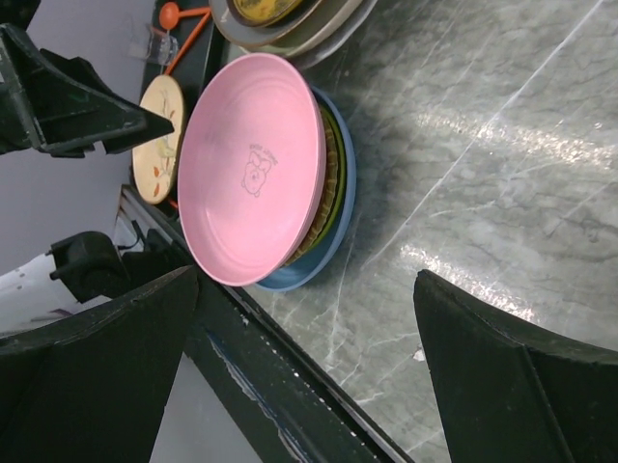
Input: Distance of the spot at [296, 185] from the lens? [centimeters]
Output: 30.1 cm
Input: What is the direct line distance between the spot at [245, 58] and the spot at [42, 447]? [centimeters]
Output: 31.3 cm
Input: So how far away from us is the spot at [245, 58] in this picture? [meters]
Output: 0.322 m
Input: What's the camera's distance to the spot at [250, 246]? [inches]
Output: 13.5 in
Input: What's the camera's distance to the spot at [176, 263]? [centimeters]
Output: 56.2 cm
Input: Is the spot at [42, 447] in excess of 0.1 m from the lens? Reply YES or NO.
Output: NO
